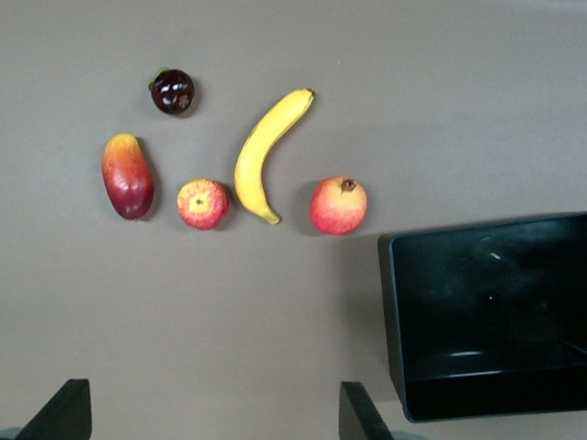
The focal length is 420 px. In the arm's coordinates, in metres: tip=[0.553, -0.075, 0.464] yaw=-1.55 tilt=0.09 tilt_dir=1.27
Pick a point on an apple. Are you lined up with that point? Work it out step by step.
Apple: at (338, 201)
Where the gripper would land: (262, 266)
Error right in the picture: about 0.102 m
Error up in the picture: about 0.091 m
Picture right, in the arm's axes = (cos(yaw), sin(yaw)) = (cos(-1.55), sin(-1.55)) = (0.021, -1.000)
Picture up, in the arm's axes = (-sin(yaw), cos(yaw)) = (1.000, 0.021)
Move = error right * picture right + error up * picture up = 0.102 * (0.021, -1.000) + 0.091 * (1.000, 0.021) = (0.093, -0.100) m
Target = tip + move = (0.553, -0.075) + (0.093, -0.100) = (0.646, -0.175) m
Length of the move = sqrt(0.093^2 + (-0.100)^2) = 0.137 m
Lined up (within 0.02 m)? 0.137 >= 0.02, so no
